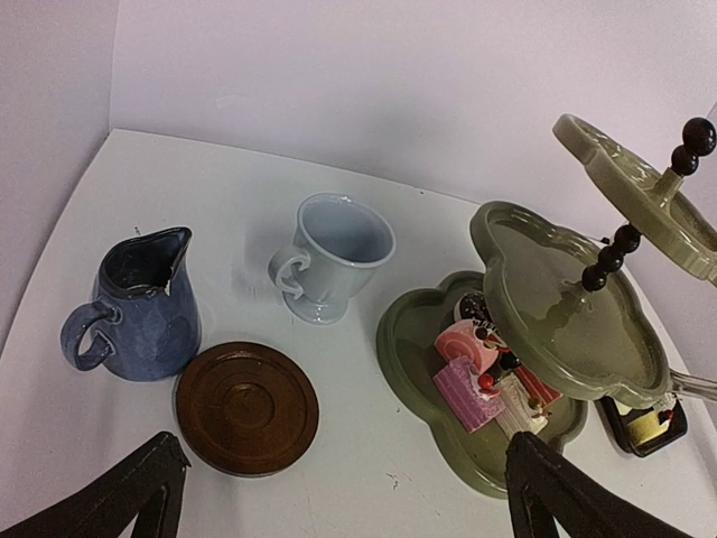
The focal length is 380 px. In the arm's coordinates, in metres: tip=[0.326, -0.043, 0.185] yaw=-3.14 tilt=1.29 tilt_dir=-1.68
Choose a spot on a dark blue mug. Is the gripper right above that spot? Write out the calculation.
Dark blue mug: at (140, 318)
Where the gripper would land: (250, 527)
Error right in the image ≈ -0.100 m
Error up in the image ≈ 0.103 m
Image right, in the arm's axes = (cos(yaw), sin(yaw)) = (cos(-3.14), sin(-3.14)) = (-1.000, -0.002)
Image up, in the arm's axes = (-sin(yaw), cos(yaw)) = (0.002, -1.000)
Move = error right × image right + error up × image up = -0.100 × (-1.000, -0.002) + 0.103 × (0.002, -1.000) = (0.100, -0.103) m
Goal = tip + move = (0.326, -0.043) + (0.100, -0.103) = (0.426, -0.146) m
Distance to move = √(0.100² + (-0.103)²) = 0.144 m
Lined up (within 0.02 m)? 0.144 ≥ 0.02, so no
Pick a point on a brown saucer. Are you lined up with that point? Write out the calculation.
Brown saucer: at (248, 406)
Where the gripper would land: (250, 527)
Error right in the image ≈ -0.015 m
Error up in the image ≈ 0.091 m
Image right, in the arm's axes = (cos(yaw), sin(yaw)) = (cos(-3.14), sin(-3.14)) = (-1.000, -0.002)
Image up, in the arm's axes = (-sin(yaw), cos(yaw)) = (0.002, -1.000)
Move = error right × image right + error up × image up = -0.015 × (-1.000, -0.002) + 0.091 × (0.002, -1.000) = (0.015, -0.091) m
Goal = tip + move = (0.326, -0.043) + (0.015, -0.091) = (0.341, -0.134) m
Distance to move = √(0.015² + (-0.091)²) = 0.092 m
Lined up (within 0.02 m)? 0.092 ≥ 0.02, so no
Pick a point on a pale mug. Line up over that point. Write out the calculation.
Pale mug: at (344, 240)
Where the gripper would land: (250, 527)
Error right in the image ≈ 0.039 m
Error up in the image ≈ 0.242 m
Image right, in the arm's axes = (cos(yaw), sin(yaw)) = (cos(-3.14), sin(-3.14)) = (-1.000, -0.002)
Image up, in the arm's axes = (-sin(yaw), cos(yaw)) = (0.002, -1.000)
Move = error right × image right + error up × image up = 0.039 × (-1.000, -0.002) + 0.242 × (0.002, -1.000) = (-0.039, -0.242) m
Goal = tip + move = (0.326, -0.043) + (-0.039, -0.242) = (0.287, -0.285) m
Distance to move = √((-0.039)² + (-0.242)²) = 0.245 m
Lined up before the move (within 0.02 m)? 0.245 ≥ 0.02, so no
